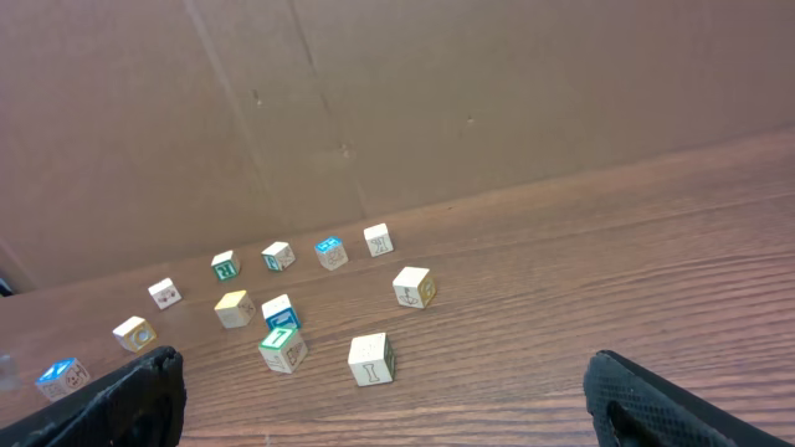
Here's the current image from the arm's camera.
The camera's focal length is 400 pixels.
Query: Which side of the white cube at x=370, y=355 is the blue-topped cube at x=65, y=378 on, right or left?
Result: left
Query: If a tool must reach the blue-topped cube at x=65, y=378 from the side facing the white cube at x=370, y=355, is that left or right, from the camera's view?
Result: right
